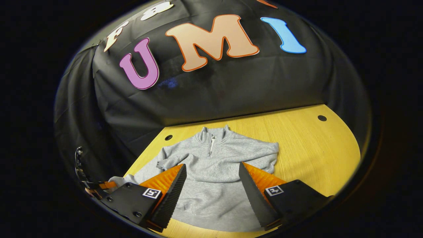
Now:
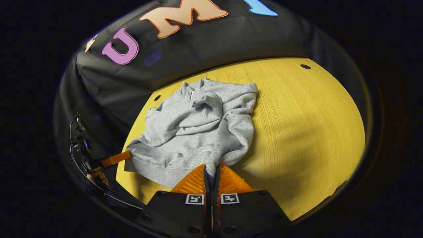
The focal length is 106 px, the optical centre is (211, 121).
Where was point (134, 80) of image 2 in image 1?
[148, 111]
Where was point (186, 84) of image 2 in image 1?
[206, 130]
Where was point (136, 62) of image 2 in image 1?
[153, 92]
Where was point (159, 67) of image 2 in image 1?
[177, 105]
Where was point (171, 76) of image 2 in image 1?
[187, 117]
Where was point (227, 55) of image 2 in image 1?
[249, 105]
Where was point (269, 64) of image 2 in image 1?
[287, 118]
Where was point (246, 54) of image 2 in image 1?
[267, 106]
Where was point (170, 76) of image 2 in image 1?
[186, 117]
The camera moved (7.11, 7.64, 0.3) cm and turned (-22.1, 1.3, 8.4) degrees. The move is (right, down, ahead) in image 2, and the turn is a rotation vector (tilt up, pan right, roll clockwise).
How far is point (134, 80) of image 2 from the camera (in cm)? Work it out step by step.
Same point in image 1: (148, 111)
Lens distortion: too large to triangulate
Depth by eye ≈ 50.1 cm
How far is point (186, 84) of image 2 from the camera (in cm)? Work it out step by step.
Same point in image 1: (206, 130)
Lens distortion: too large to triangulate
Depth by eye ≈ 47.4 cm
